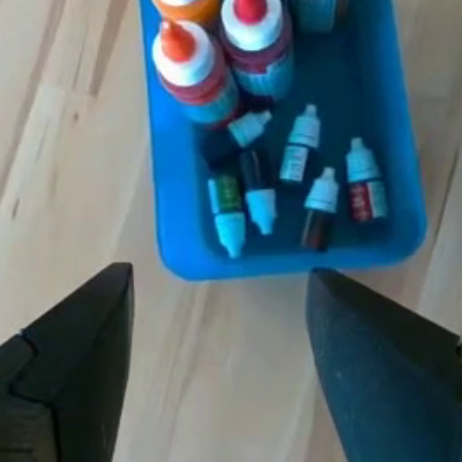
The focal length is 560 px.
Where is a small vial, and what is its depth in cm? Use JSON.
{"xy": [362, 172], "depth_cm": 30.7}
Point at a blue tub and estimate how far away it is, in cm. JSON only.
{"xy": [351, 68], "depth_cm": 33.1}
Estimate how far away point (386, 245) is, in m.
0.291
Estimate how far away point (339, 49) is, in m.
0.334
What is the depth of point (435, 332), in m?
0.078
